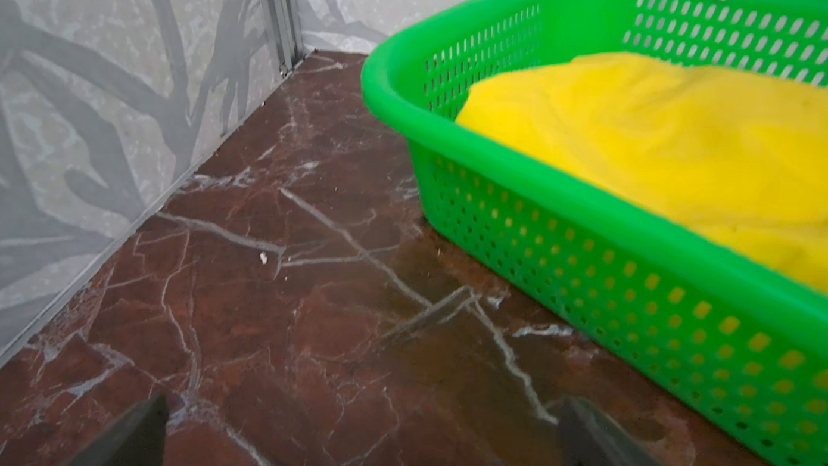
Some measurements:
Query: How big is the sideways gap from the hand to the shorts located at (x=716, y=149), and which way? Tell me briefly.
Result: Probably 144 mm to the right.
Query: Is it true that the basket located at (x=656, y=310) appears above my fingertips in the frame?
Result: Yes.
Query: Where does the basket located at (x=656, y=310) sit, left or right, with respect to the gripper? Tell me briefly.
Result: Right, I think.
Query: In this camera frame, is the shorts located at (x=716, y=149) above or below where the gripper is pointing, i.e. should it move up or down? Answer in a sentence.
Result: It has to go up to point at the shorts located at (x=716, y=149).
